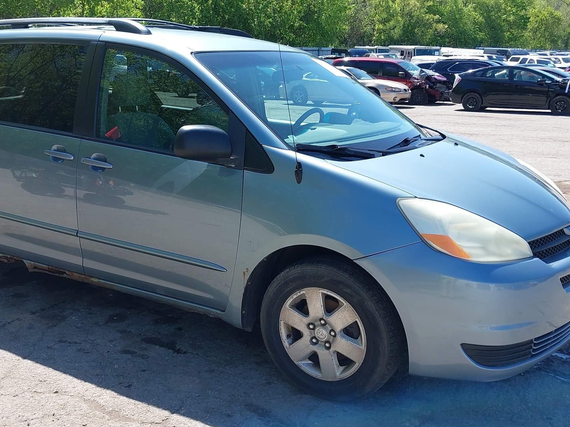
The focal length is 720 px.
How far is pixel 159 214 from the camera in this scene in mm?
4107

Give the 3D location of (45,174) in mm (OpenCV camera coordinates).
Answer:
(-1526, -249, 4509)

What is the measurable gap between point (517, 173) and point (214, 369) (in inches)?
83.3

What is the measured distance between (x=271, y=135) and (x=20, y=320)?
2.22 metres

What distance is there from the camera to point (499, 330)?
344 centimetres

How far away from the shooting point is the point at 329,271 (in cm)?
361

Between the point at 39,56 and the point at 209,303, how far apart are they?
2072 mm

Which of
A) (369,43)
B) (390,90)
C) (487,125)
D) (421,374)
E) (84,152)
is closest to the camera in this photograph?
(421,374)

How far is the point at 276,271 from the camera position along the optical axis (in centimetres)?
399

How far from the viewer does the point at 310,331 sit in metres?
3.75

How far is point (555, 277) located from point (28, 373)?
2.86 metres

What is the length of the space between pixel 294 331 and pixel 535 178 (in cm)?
187

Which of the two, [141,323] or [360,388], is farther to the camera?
[141,323]

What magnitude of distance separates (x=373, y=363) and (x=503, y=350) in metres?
0.61

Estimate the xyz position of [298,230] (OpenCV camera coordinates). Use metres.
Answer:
(0.06, 0.09, 3.68)

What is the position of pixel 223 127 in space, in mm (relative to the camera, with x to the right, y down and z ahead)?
(-339, -473, 3951)

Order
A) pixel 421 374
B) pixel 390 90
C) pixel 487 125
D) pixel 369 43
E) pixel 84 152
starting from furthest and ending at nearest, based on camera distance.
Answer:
pixel 369 43 > pixel 390 90 > pixel 487 125 > pixel 84 152 > pixel 421 374

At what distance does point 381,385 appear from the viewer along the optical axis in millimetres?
3655

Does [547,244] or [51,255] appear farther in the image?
[51,255]

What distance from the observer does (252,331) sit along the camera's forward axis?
471 cm

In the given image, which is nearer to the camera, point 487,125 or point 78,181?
point 78,181

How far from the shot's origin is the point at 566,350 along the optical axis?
14.8 ft

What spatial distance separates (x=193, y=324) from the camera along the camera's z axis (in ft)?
15.6
